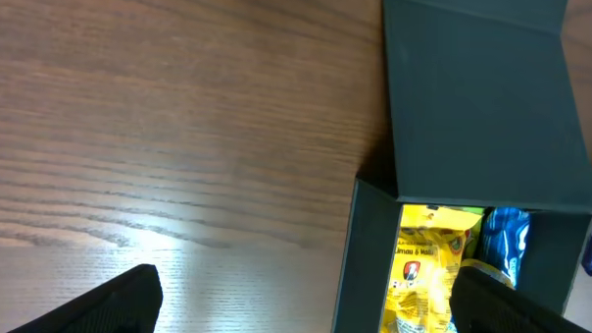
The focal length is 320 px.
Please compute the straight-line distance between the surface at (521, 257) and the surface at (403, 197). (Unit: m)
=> 0.212 m.
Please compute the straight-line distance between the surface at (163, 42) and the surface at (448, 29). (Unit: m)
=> 0.244 m.
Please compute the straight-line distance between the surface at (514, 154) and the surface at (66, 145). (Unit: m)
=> 0.364 m.
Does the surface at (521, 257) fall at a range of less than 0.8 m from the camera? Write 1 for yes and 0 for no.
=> 1
